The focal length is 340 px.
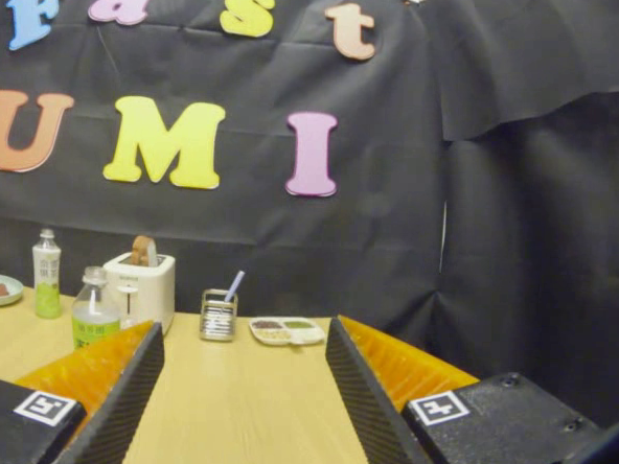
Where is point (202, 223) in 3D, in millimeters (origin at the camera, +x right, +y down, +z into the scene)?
(-268, -23, 819)

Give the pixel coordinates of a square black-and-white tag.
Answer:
[44,407]

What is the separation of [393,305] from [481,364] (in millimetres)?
340

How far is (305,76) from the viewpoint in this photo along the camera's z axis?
2.860 ft

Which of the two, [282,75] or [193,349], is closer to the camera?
[193,349]

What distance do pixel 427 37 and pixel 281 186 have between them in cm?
78.5

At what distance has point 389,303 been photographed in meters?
0.934

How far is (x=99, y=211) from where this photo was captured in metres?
0.733

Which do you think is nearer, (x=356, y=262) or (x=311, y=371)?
(x=311, y=371)

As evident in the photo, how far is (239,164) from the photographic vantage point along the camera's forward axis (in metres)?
0.842

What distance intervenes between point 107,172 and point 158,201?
16.5 centimetres

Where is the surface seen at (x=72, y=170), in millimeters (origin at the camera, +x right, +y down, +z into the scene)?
(-608, -167, 702)

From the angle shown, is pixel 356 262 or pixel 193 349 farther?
pixel 356 262

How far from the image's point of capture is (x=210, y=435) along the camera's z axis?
0.964ft

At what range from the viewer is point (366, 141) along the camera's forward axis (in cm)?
91.6

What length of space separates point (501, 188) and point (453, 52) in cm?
49.1

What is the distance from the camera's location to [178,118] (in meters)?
0.792

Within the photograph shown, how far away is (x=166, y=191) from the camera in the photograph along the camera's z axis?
790 millimetres
